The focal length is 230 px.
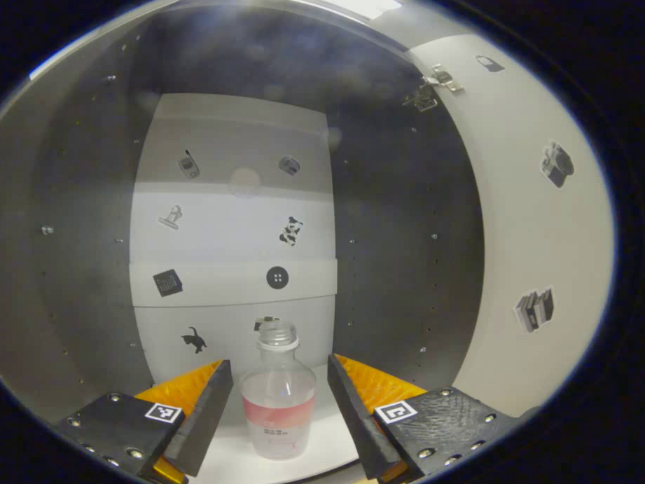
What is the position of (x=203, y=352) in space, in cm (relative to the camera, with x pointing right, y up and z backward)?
(-18.7, -20.9, -28.5)

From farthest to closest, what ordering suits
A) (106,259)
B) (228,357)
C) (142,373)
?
(228,357) → (142,373) → (106,259)

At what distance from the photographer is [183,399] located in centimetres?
7.1

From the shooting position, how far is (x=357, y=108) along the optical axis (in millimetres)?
359

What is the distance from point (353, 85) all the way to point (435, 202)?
0.290 m

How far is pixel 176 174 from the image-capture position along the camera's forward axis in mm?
290

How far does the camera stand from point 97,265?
5.43 inches

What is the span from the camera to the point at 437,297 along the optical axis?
24.5cm

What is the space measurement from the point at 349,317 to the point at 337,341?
0.072 m

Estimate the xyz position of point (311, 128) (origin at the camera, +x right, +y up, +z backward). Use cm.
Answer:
(-1.2, 28.9, -44.3)

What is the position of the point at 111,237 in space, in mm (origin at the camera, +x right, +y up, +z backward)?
(-247, 9, -177)

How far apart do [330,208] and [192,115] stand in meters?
0.348

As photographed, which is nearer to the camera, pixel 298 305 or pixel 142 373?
pixel 142 373

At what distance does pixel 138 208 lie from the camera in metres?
0.252

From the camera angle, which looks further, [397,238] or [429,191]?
[397,238]

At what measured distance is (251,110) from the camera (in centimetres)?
37.0

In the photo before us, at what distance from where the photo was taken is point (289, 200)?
1.298ft

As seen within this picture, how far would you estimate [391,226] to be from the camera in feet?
1.050

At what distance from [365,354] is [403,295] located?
14.8 centimetres

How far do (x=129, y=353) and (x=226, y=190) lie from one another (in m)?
0.327

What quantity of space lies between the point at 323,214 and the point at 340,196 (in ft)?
0.170

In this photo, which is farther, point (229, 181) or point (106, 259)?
point (229, 181)

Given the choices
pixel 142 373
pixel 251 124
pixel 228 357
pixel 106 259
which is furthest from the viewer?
pixel 251 124
